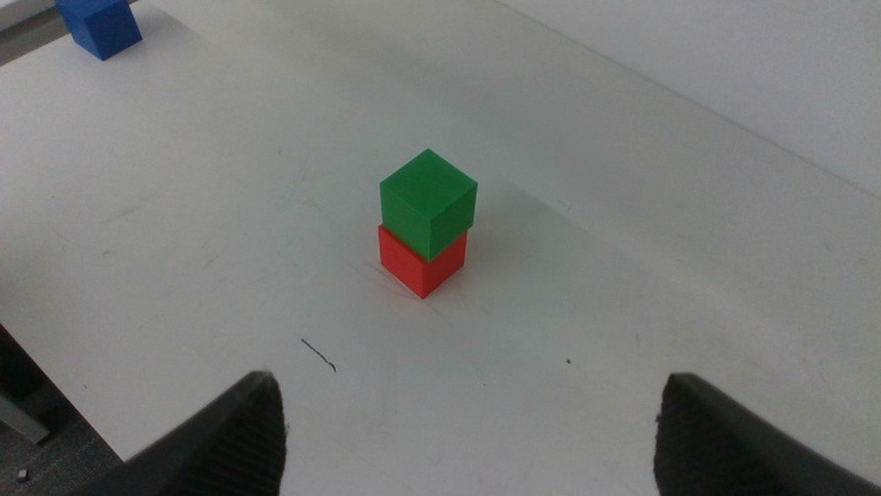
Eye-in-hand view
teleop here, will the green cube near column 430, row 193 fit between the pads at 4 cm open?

No

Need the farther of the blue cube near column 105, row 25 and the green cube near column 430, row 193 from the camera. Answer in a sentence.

Comparing the blue cube near column 105, row 25 with the green cube near column 430, row 193, the object at greater depth is the blue cube.

